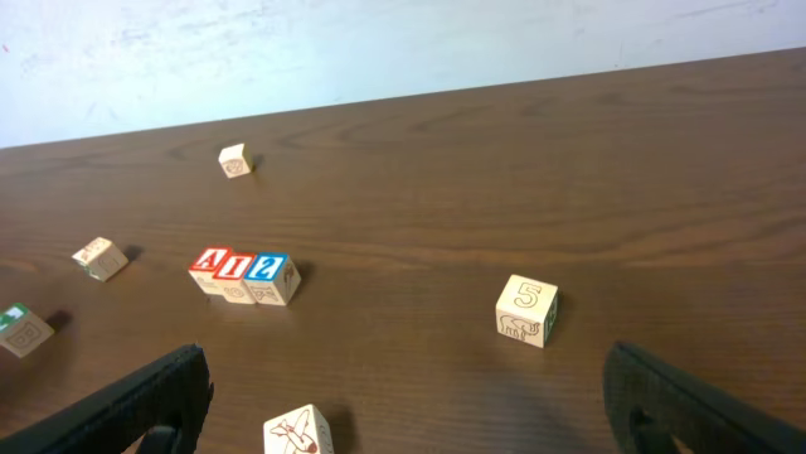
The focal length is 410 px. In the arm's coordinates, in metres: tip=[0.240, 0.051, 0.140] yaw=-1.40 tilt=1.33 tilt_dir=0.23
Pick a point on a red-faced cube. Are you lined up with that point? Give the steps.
Red-faced cube: pixel (228, 278)
Where the gripper would land if lowered straight down: below the image
Offset right in the image ≈ -0.169 m
Offset up in the image ≈ 0.176 m
Image right, in the arm's axes = (cos(yaw), sin(yaw)) = (cos(-1.40), sin(-1.40)) = (0.170, -0.985)
Image up, in the arm's axes = (-sin(yaw), cos(yaw)) = (0.985, 0.170)
Move = offset right · image right + offset up · image up = -0.169 · (0.170, -0.985) + 0.176 · (0.985, 0.170) = (0.145, 0.196) m
Target = tip + move = (0.240, 0.051) + (0.145, 0.196) = (0.385, 0.247) m
Distance to move = √(0.145² + 0.196²) = 0.244 m
Lined up (within 0.02 m)? 0.244 ≥ 0.02, so no
